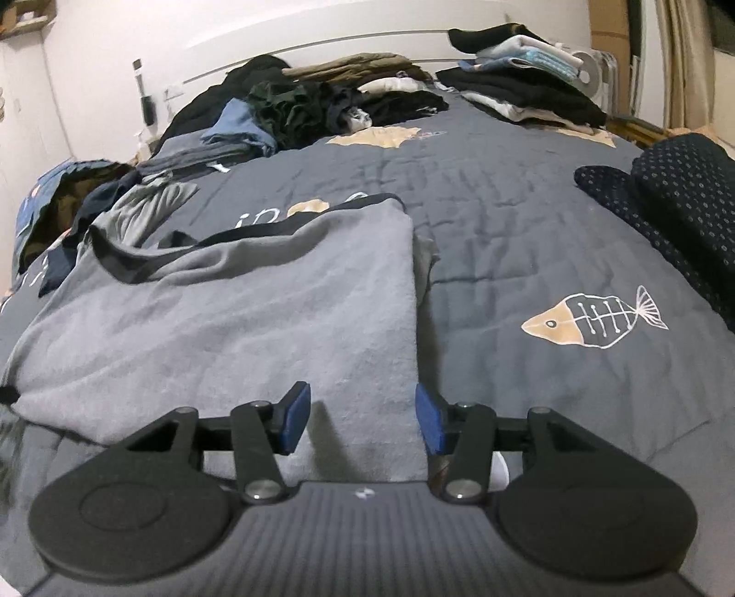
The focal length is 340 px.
Report the point-to-point distance between the surface at (218, 294) and the surface at (556, 70). I need it in centimeters.
94.9
Is the distance from the camera to the surface at (82, 296) smaller than the distance from the camera to the surface at (556, 70)?
yes
The surface at (250, 139) or the surface at (218, 294), farther from camera?
surface at (250, 139)
Figure out the depth difference between the surface at (215, 45) and the closer surface at (562, 248)
I need it in centimeters.
96.5
What's the camera's distance to the surface at (508, 305)? I need it in centimeters.
26.0
How far apart, point to point, are the surface at (250, 139) and the surface at (562, 248)? I need it in centimeters.
70.5
